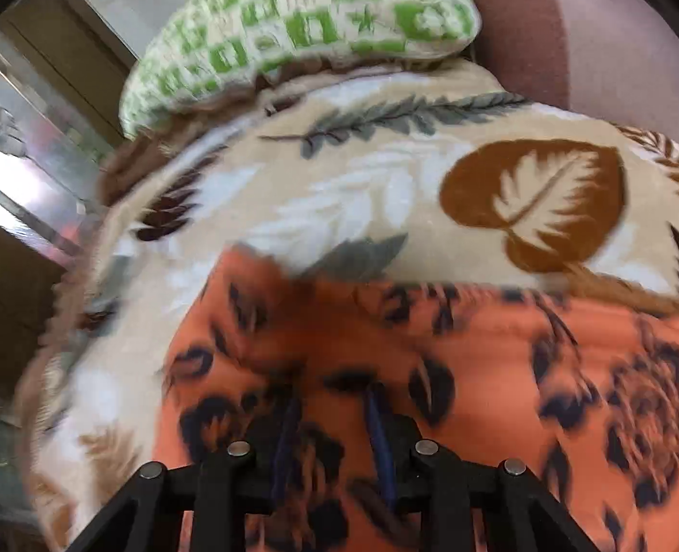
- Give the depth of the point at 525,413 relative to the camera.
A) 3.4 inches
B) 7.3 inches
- A
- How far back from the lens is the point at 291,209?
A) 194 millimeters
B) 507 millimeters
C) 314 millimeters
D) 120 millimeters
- A
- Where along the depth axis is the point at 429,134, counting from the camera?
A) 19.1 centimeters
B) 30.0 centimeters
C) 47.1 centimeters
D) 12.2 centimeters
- A
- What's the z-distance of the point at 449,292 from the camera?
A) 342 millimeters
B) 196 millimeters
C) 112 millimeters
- C
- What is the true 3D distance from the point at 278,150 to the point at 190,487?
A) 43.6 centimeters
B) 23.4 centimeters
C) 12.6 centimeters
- B
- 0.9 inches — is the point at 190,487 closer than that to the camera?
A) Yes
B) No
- B
